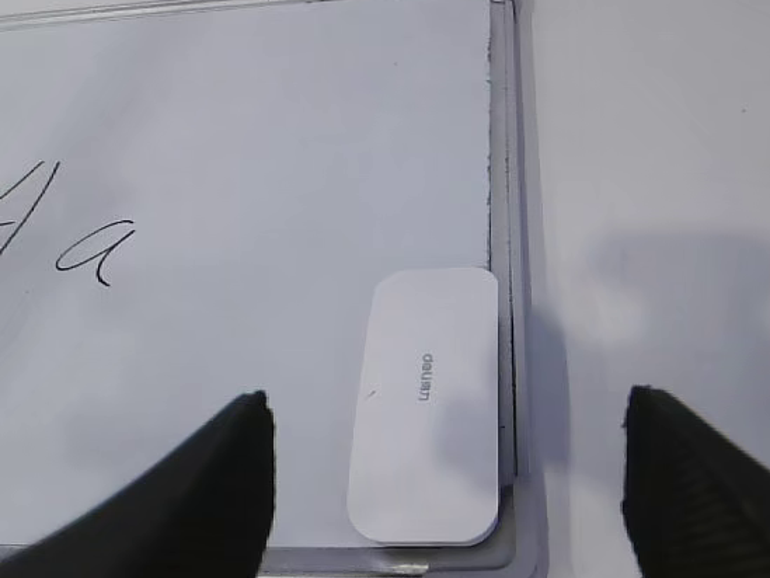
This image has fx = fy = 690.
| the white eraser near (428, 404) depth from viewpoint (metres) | 0.290 |
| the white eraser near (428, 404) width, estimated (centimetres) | 6.0 |
